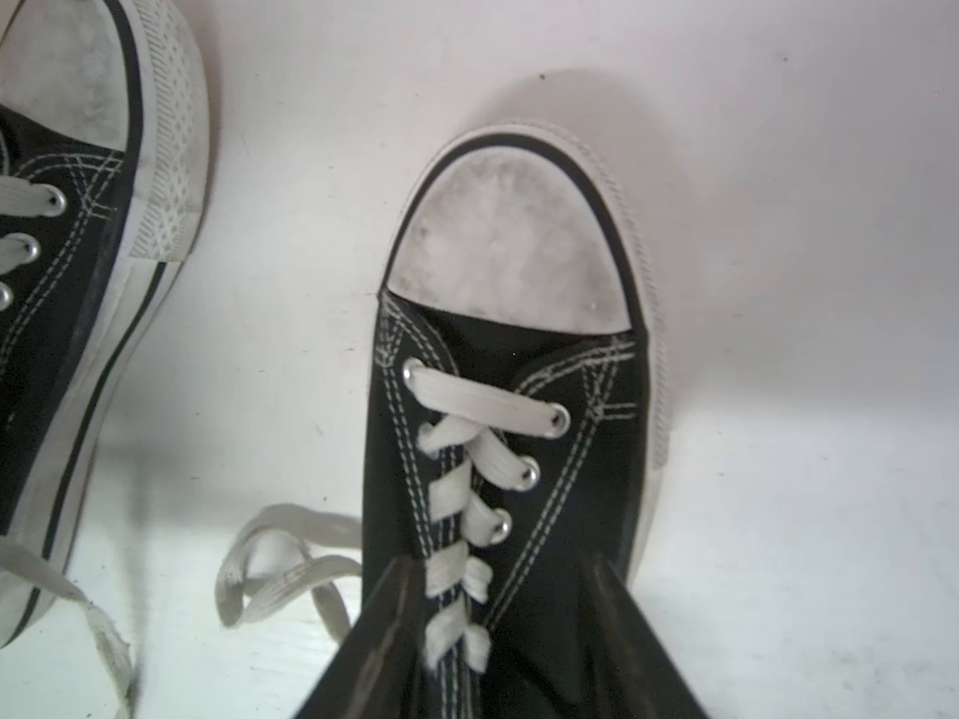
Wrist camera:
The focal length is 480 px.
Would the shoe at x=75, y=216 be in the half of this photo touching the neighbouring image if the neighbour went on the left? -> Yes.
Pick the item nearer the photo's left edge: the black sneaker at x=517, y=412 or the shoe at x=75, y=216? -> The shoe.
